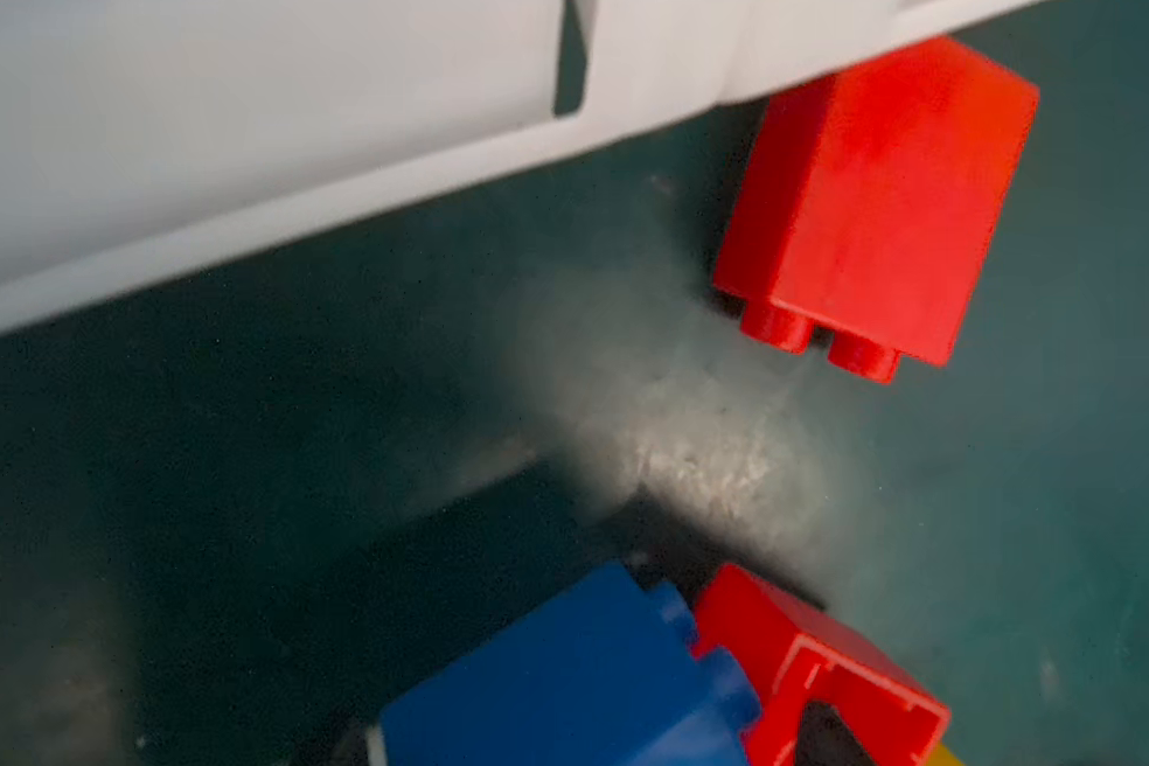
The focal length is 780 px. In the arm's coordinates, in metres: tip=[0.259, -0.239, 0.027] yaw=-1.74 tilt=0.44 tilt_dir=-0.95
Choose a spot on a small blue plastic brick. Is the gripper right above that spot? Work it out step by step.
Small blue plastic brick: pixel (564, 754)
Going straight down, the gripper lands at: (572, 724)
Error right in the image: about -0.002 m
Error up in the image: about 0.002 m
Image right, in the arm's axes = (cos(yaw), sin(yaw)) = (cos(-1.74), sin(-1.74)) = (-0.168, -0.986)
Image up, in the arm's axes = (-sin(yaw), cos(yaw)) = (0.986, -0.168)
Move = error right * image right + error up * image up = -0.002 * (-0.168, -0.986) + 0.002 * (0.986, -0.168) = (0.002, 0.002) m
Goal = tip + move = (0.259, -0.239) + (0.002, 0.002) = (0.261, -0.237) m
Distance to move = sqrt(0.002^2 + 0.002^2) = 0.003 m
Lined up (within 0.02 m)? 0.003 < 0.02, so yes
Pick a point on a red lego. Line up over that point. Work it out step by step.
Red lego: pixel (884, 161)
Going straight down, the gripper lands at: (572, 724)
Error right in the image: about 0.044 m
Error up in the image: about 0.062 m
Image right, in the arm's axes = (cos(yaw), sin(yaw)) = (cos(-1.74), sin(-1.74)) = (-0.168, -0.986)
Image up, in the arm's axes = (-sin(yaw), cos(yaw)) = (0.986, -0.168)
Move = error right * image right + error up * image up = 0.044 * (-0.168, -0.986) + 0.062 * (0.986, -0.168) = (0.054, -0.054) m
Goal = tip + move = (0.259, -0.239) + (0.054, -0.054) = (0.313, -0.293) m
Distance to move = sqrt(0.054^2 + (-0.054)^2) = 0.076 m
Lined up already (within 0.02 m)? 0.076 >= 0.02, so no
